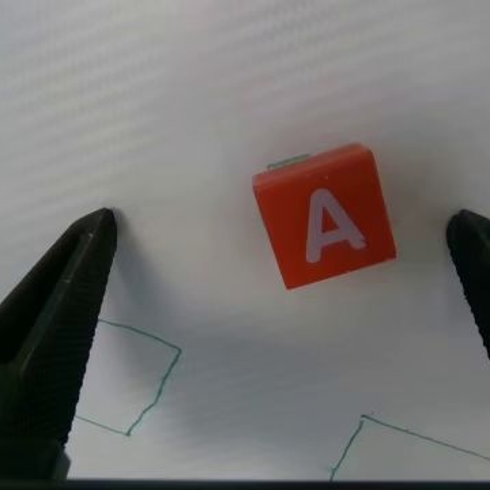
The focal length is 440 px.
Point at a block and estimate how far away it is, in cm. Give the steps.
Pixel: (320, 198)
Opposite edges: (267, 231), (383, 197)
Size in pixels = sqrt((383 - 267)^2 + (231 - 197)^2) = 121 px
Real size: about 2.9 cm
Depth = focal length * real size / size in pixels = 440 * 2.9 / 121 = 10.5 cm
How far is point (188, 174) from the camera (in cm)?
11.8
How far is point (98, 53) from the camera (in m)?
0.108
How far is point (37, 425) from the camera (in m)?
0.077
